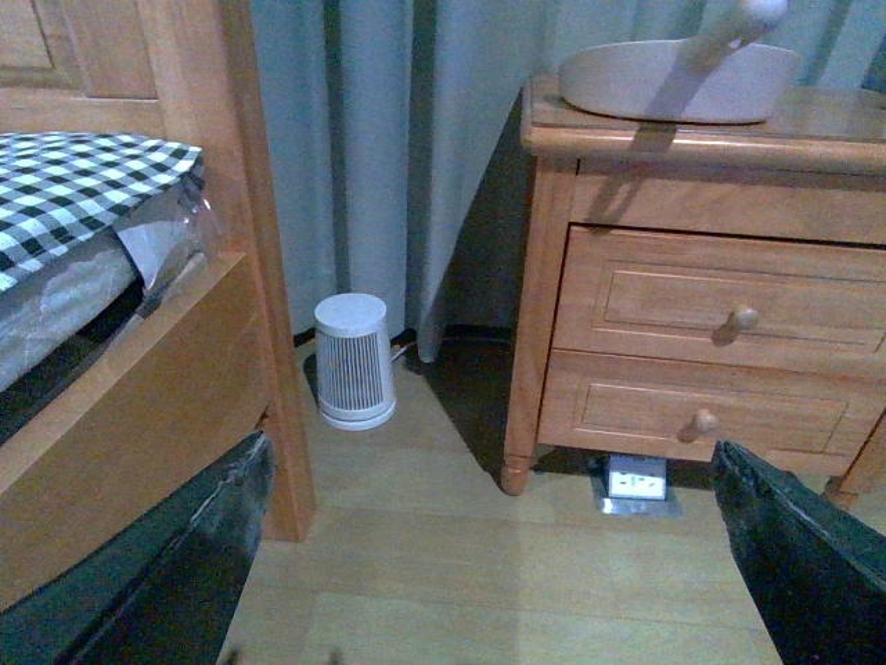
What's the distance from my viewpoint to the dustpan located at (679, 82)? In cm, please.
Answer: Maybe 48.1 cm.
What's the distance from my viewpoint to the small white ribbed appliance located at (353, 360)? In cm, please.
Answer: Maybe 83.2 cm.
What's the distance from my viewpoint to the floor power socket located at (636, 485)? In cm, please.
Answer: Maybe 73.0 cm.
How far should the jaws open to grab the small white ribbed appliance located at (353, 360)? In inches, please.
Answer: I'd estimate 4.6 in.
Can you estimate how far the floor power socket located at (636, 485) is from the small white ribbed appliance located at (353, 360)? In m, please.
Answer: approx 0.435 m
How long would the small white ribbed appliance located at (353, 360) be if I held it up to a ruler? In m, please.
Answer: 0.212 m end to end.
